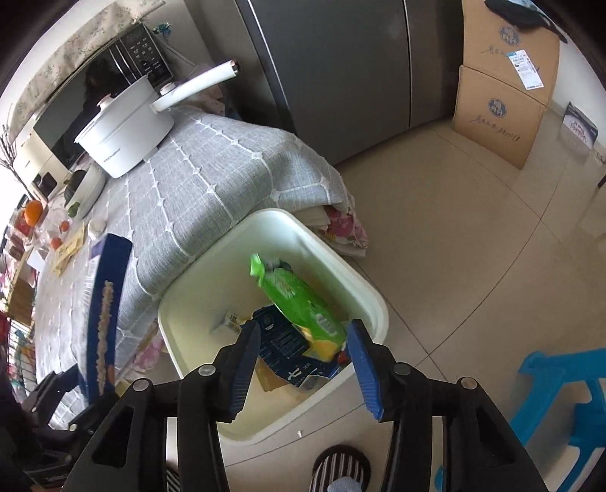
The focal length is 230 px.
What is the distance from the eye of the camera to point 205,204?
0.25 m

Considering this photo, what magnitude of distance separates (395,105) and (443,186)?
28.1 centimetres

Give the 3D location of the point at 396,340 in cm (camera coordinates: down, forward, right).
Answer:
(14.9, 42.7, 18.4)

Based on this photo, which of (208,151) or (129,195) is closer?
(208,151)

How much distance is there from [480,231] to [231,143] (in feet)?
1.97

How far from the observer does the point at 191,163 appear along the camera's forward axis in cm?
31.3

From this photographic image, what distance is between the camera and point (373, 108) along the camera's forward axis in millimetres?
511

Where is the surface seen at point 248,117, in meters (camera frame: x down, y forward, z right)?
(-0.533, 0.699, -0.201)

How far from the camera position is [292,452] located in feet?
1.20

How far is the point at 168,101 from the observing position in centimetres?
33.8

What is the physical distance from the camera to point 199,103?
53.5 centimetres

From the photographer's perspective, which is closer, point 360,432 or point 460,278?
point 360,432

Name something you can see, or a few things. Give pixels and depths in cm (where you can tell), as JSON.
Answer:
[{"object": "blue stool", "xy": [544, 386]}, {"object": "grey fridge", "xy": [333, 68], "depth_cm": 37.6}, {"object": "green packet", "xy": [299, 299]}, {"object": "bin", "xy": [375, 307], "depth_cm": 21.0}]

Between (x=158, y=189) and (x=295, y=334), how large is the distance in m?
0.31

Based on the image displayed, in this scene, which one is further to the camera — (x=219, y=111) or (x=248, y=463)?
(x=219, y=111)

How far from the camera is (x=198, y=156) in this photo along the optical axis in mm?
318

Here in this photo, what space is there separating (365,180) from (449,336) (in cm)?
46.7

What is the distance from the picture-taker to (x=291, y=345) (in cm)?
28.6
